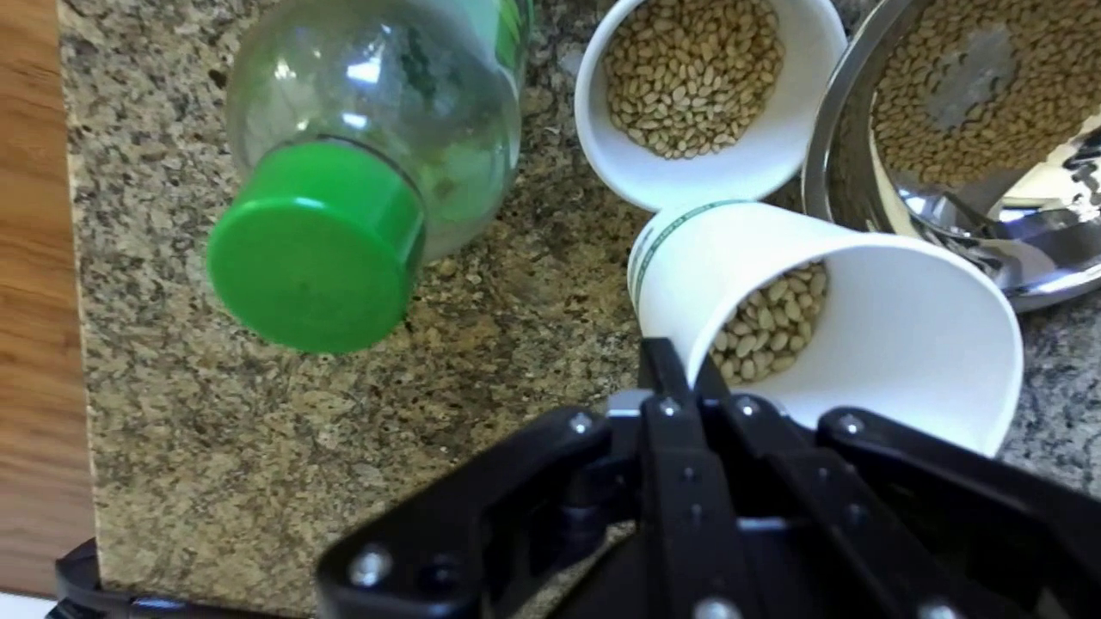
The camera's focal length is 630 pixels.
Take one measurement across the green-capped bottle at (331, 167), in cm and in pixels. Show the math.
Actual size ≈ 7.7 cm
Edge pixels: (234, 158), (510, 184)
Apparent size = sqrt((510 - 234)^2 + (184 - 158)^2) = 277 px
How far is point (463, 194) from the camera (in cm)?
17.3
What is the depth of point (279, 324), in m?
0.142
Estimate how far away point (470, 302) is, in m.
0.472
